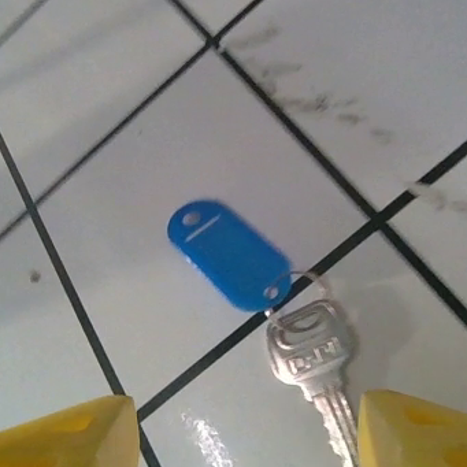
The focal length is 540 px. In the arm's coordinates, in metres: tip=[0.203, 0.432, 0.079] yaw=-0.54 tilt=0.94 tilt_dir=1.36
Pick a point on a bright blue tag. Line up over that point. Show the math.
Bright blue tag: at (229, 255)
Spot straight below the gripper: (339, 433)
Gap right in the picture ≈ -0.029 m
Gap up in the picture ≈ 0.054 m
Picture right, in the arm's axes = (cos(yaw), sin(yaw)) = (cos(-0.54), sin(-0.54)) = (0.858, -0.514)
Picture up, in the arm's axes = (-sin(yaw), cos(yaw)) = (0.514, 0.858)
Move = gap right * picture right + gap up * picture up = -0.029 * (0.858, -0.514) + 0.054 * (0.514, 0.858) = (0.003, 0.061) m
Target = tip + move = (0.203, 0.432) + (0.003, 0.061) = (0.206, 0.493) m
Distance to move = sqrt(0.003^2 + 0.061^2) = 0.061 m
Lined up to begin with (within 0.02 m)? 0.061 >= 0.02, so no
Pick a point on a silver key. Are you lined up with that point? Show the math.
Silver key: at (314, 370)
Spot straight below the gripper: (339, 433)
Gap right in the picture ≈ -0.005 m
Gap up in the picture ≈ 0.017 m
Picture right, in the arm's axes = (cos(yaw), sin(yaw)) = (cos(-0.54), sin(-0.54)) = (0.858, -0.514)
Picture up, in the arm's axes = (-sin(yaw), cos(yaw)) = (0.514, 0.858)
Move = gap right * picture right + gap up * picture up = -0.005 * (0.858, -0.514) + 0.017 * (0.514, 0.858) = (0.004, 0.017) m
Target = tip + move = (0.203, 0.432) + (0.004, 0.017) = (0.207, 0.449) m
Distance to move = sqrt(0.004^2 + 0.017^2) = 0.017 m
Lined up (within 0.02 m)? 0.017 < 0.02, so yes
